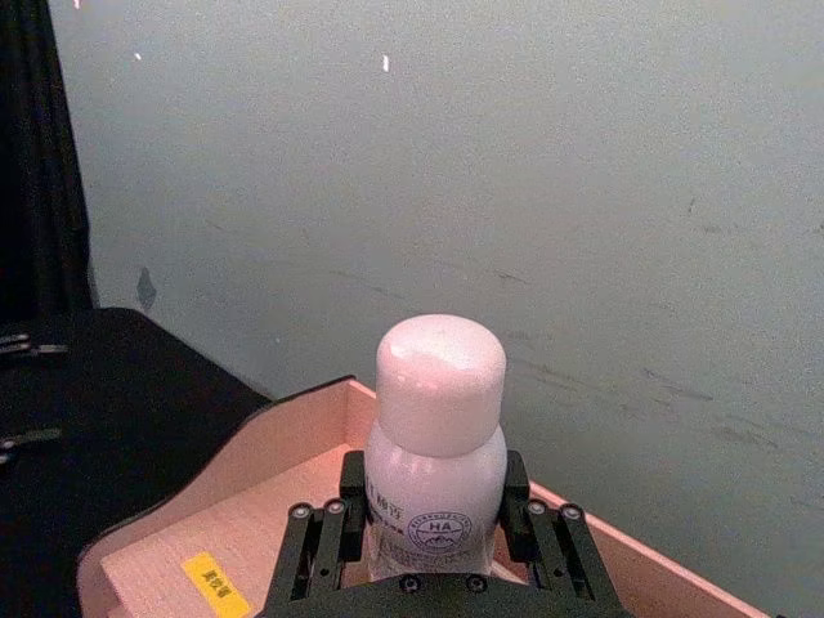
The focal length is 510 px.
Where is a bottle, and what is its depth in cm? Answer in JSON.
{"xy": [435, 447], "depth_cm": 12.4}
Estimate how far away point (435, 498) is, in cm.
12.8
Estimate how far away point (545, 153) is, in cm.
32.4
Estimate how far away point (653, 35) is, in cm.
27.0
